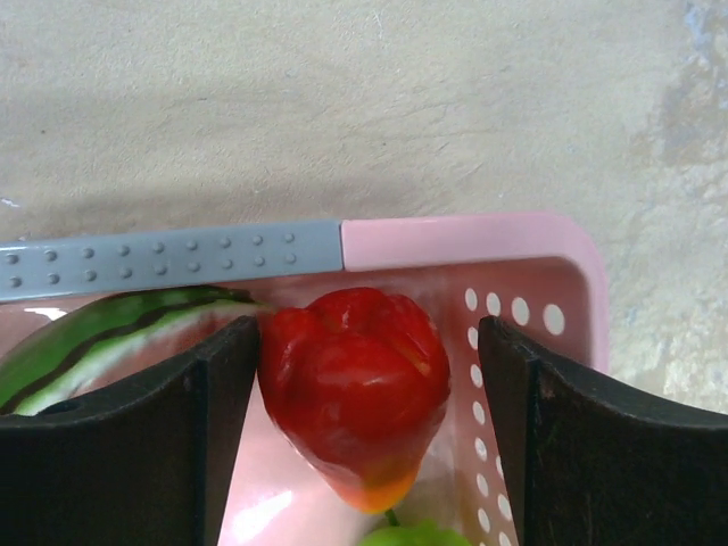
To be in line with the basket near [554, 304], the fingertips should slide 2.0 inches right.
